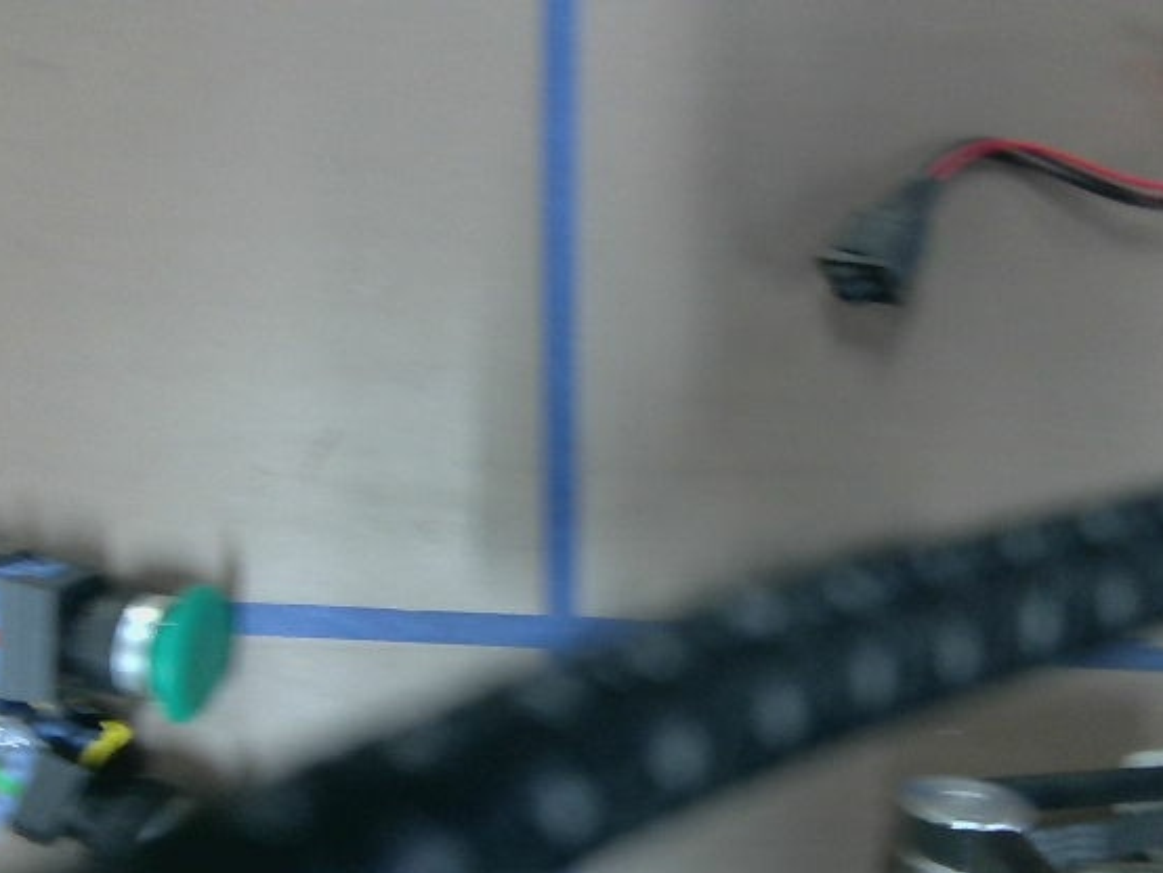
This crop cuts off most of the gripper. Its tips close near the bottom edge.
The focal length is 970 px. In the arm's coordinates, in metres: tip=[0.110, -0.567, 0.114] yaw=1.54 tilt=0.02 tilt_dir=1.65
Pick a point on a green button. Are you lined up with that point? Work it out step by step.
Green button: at (192, 645)
Spot straight below the gripper: (644, 762)
Offset right in the image ≈ -0.117 m
Offset up in the image ≈ 0.010 m
Image right, in the arm's axes = (cos(yaw), sin(yaw)) = (cos(1.54), sin(1.54)) = (0.031, 1.000)
Image up, in the arm's axes = (-sin(yaw), cos(yaw)) = (-1.000, 0.031)
Move = offset right * image right + offset up * image up = -0.117 * (0.031, 1.000) + 0.010 * (-1.000, 0.031) = (-0.014, -0.117) m
New position = tip + move = (0.110, -0.567) + (-0.014, -0.117) = (0.096, -0.684) m
Length of the move = sqrt((-0.014)^2 + (-0.117)^2) = 0.118 m
Lined up (within 0.02 m)? 0.118 >= 0.02, so no
